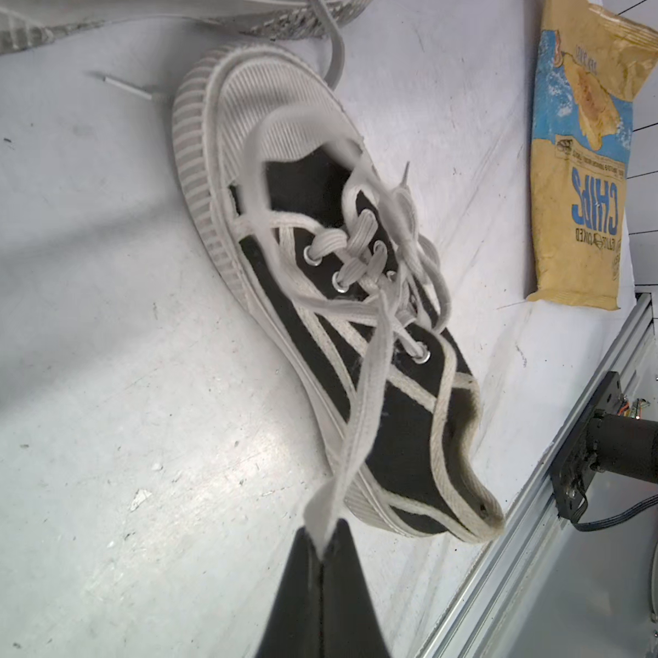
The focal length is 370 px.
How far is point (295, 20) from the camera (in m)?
0.171
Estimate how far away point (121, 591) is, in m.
0.155
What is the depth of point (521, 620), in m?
0.354
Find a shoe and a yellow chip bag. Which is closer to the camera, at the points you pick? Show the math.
Shoe: pixel (325, 261), depth ≈ 15.1 cm
Yellow chip bag: pixel (600, 56), depth ≈ 38.7 cm
Depths: 15.1 < 38.7
Closer: shoe
